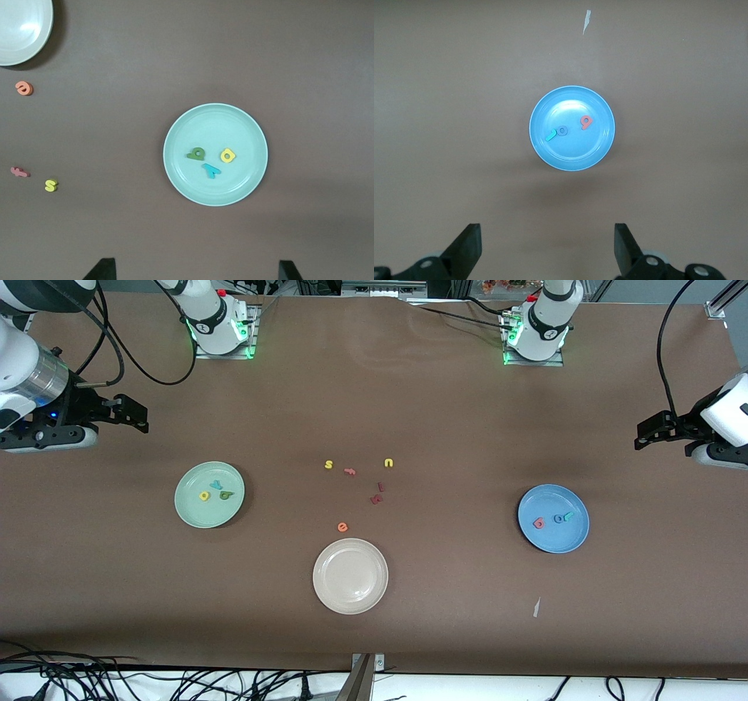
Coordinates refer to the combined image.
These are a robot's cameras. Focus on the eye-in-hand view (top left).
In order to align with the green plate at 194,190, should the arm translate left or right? left
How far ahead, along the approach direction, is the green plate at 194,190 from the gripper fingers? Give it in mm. approx. 391 mm
